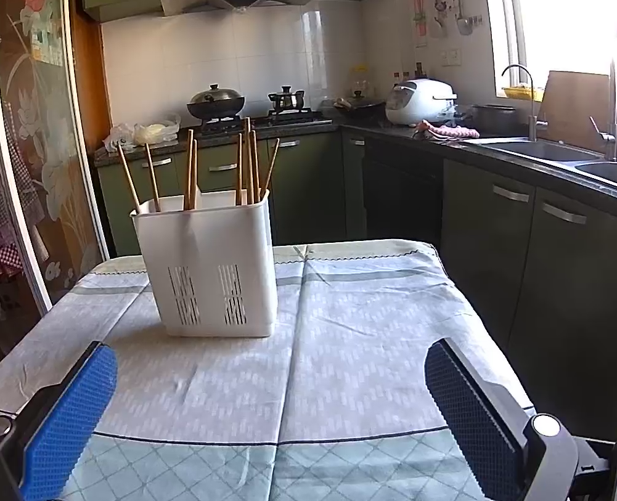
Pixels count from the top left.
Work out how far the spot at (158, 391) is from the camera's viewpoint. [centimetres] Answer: 34.2
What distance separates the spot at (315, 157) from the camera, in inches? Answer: 76.8
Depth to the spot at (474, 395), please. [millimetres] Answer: 84
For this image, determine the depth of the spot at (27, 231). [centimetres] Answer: 87.7
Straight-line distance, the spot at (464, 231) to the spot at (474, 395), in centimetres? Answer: 113.6
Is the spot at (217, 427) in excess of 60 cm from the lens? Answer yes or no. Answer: No
